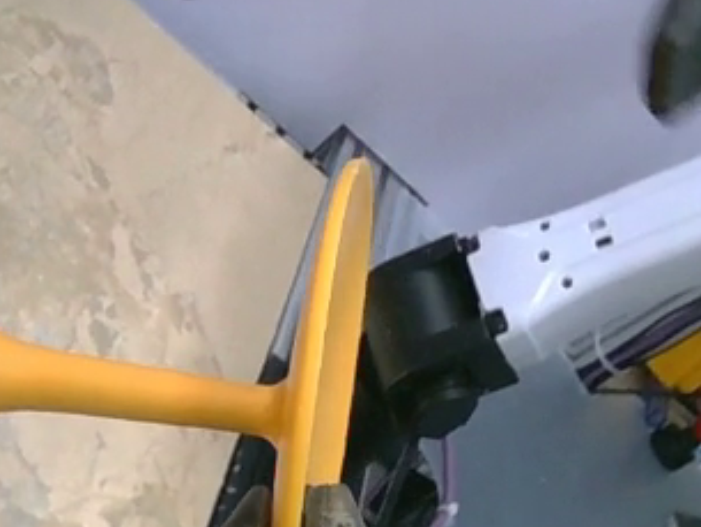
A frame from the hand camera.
depth to the spot at pixel x=120, y=159: 614 millimeters.
the spot at pixel x=660, y=143 or the spot at pixel x=403, y=523 in front: The spot at pixel x=403, y=523.
nearer to lens (the spot at pixel x=313, y=401 / the spot at pixel x=230, y=357): The spot at pixel x=313, y=401.
sensor-to-spot at pixel x=607, y=293 distance: 481 millimeters.
